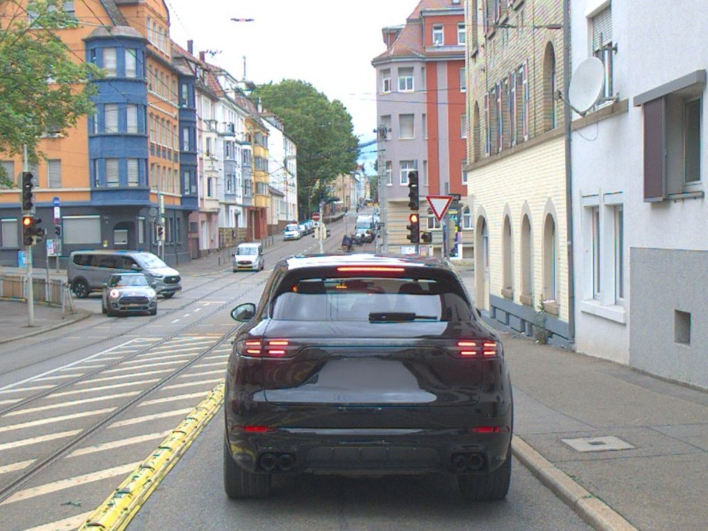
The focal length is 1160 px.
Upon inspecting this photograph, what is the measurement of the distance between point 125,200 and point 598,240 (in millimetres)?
57588

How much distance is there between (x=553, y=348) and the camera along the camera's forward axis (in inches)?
865

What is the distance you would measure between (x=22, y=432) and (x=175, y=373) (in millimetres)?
6885

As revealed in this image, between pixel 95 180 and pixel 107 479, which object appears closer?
pixel 107 479

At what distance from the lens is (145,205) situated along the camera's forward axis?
246 feet

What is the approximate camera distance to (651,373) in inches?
616

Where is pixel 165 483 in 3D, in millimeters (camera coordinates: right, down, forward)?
(-1395, 1534, 8509)

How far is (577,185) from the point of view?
20552 millimetres

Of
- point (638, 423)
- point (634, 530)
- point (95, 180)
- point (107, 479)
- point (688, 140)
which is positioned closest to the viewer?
point (634, 530)

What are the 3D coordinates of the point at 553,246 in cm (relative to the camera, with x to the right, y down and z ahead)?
(408, -36, 2370)

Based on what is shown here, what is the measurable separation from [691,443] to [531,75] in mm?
16230

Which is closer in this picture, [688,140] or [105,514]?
[105,514]

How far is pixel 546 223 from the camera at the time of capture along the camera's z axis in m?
23.5

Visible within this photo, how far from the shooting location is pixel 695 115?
14881 mm

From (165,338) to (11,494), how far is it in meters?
20.6

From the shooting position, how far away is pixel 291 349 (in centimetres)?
735

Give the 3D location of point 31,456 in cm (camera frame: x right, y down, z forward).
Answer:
(-287, 162, 1025)

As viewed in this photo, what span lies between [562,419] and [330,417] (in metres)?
5.10

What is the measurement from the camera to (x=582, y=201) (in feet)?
66.7

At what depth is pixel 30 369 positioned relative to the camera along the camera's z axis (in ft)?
67.0

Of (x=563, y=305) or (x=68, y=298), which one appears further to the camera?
(x=68, y=298)

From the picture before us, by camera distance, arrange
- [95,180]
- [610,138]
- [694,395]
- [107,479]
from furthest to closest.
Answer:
[95,180], [610,138], [694,395], [107,479]

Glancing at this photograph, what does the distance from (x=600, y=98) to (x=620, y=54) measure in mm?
835
